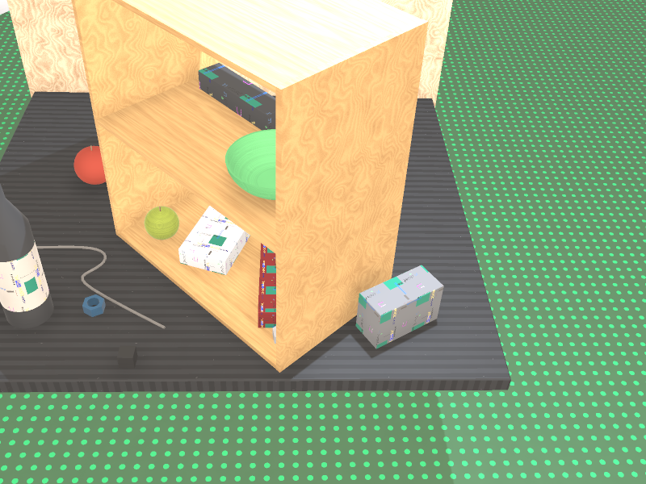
As for pixel [351, 272] and pixel [50, 225], the farther away is pixel [50, 225].
Measured in 3D, the distance from the nut seen at [92, 302] to the box seen at [398, 306] is 0.52 m.
Pixel [451, 295] and pixel [50, 225] are 0.76 m apart.
The distance between the lens and the box seen at [398, 306] is 1.18 m.
